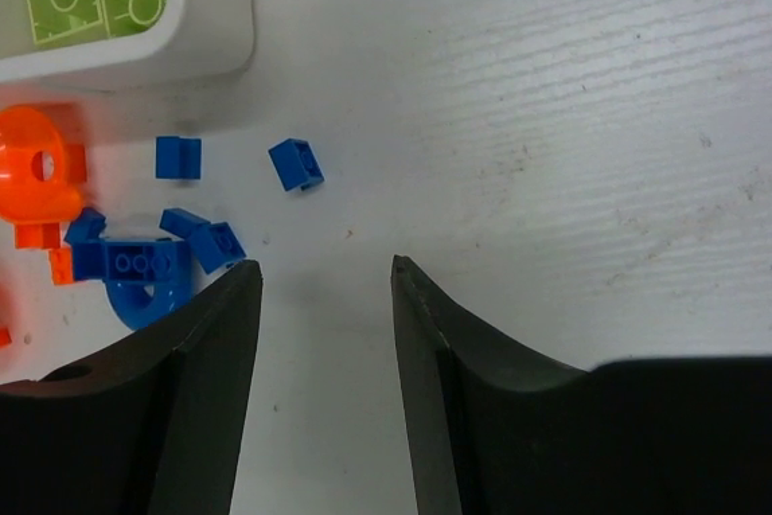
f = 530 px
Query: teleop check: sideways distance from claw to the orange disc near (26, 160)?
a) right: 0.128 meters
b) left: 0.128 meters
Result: b) left: 0.128 meters
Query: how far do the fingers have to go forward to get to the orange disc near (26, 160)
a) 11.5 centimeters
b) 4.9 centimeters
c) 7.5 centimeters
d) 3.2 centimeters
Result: c) 7.5 centimeters
